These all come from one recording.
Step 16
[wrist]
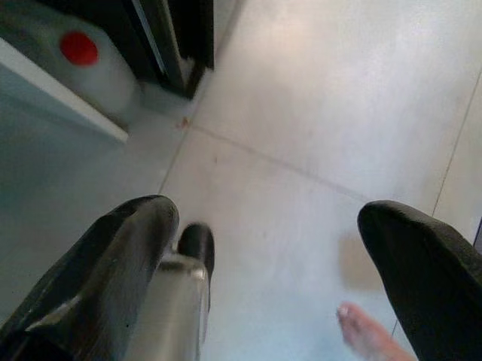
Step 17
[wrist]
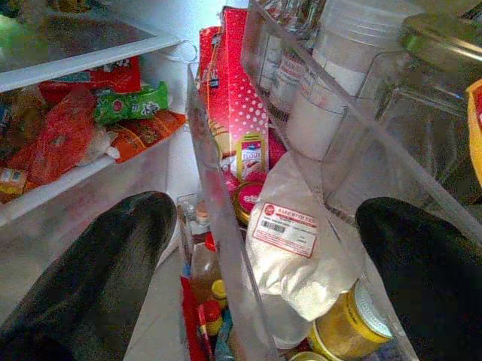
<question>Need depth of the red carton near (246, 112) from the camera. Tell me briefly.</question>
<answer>That's 36.1 centimetres.</answer>
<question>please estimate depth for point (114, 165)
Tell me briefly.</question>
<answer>That's 63.1 centimetres.</answer>
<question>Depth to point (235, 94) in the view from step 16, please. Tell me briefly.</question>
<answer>64.3 centimetres from the camera.</answer>
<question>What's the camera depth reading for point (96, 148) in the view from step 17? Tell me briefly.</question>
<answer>It's about 58.2 centimetres away.</answer>
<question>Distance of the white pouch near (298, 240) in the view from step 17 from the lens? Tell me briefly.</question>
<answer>27.2 centimetres or so.</answer>
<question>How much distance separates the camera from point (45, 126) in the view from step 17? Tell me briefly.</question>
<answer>Estimated at 50.6 centimetres.</answer>
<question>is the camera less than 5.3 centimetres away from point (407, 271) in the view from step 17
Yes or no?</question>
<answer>no</answer>
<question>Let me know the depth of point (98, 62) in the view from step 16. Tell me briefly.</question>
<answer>I'd estimate 41.9 centimetres.</answer>
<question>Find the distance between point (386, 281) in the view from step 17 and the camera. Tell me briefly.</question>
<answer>That's 9.0 centimetres.</answer>
